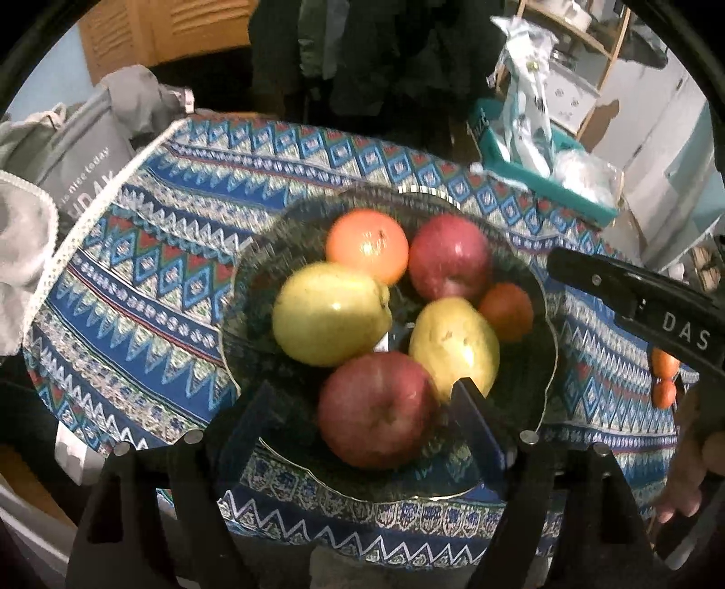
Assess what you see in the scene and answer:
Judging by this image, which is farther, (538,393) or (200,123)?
(200,123)

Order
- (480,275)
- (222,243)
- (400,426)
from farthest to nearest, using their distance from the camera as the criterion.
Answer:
(222,243) → (480,275) → (400,426)

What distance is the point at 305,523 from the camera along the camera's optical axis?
133mm

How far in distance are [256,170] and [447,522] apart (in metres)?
0.380

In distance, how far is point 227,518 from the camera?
126mm

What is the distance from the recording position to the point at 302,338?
0.524ft

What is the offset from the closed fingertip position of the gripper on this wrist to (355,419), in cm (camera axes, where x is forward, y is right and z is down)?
(0.0, -0.2, 2.2)

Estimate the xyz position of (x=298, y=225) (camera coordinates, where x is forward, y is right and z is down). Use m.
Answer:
(0.209, -0.049, -0.063)

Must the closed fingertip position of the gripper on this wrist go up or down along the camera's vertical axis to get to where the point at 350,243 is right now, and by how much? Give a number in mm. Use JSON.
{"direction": "up", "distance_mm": 79}

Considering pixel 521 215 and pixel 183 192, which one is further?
pixel 521 215

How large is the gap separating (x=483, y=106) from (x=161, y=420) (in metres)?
0.702

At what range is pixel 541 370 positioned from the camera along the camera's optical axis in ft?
0.555

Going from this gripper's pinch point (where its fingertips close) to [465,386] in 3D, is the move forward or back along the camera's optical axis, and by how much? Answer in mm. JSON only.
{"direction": "back", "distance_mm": 32}

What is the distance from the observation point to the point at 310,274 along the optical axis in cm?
16.5

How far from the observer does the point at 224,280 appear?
0.226 meters

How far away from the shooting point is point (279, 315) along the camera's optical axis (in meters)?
0.165

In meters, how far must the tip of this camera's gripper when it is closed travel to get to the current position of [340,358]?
0.036

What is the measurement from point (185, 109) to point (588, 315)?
99.9 cm

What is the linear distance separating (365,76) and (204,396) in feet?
1.631

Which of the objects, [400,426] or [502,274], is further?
[502,274]

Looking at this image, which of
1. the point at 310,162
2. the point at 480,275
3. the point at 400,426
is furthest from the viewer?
the point at 310,162

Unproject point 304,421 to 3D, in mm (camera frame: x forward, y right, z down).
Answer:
(175, -38, 79)

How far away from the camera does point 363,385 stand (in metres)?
0.137

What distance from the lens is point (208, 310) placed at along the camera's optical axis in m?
0.212

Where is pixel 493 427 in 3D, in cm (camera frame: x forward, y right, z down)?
(7.5, 4.2, 3.9)

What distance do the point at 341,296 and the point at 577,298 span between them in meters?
0.248

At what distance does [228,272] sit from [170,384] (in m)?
0.111
